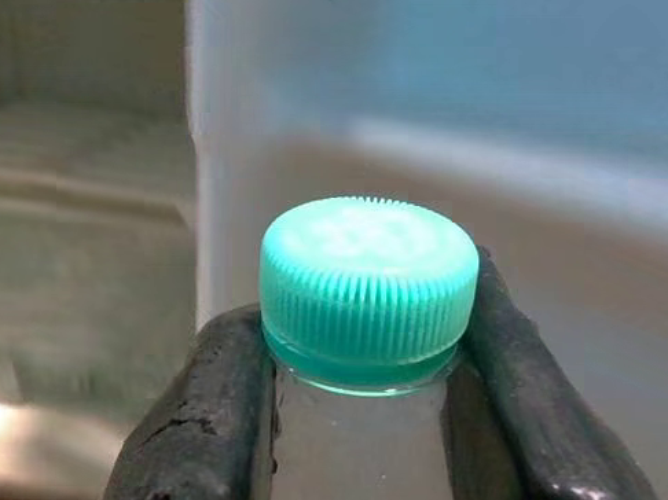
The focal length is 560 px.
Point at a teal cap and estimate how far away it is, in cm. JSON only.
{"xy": [367, 280], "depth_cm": 6.9}
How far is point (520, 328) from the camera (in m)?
0.074
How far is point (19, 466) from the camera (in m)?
0.492
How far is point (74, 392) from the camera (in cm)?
53.9
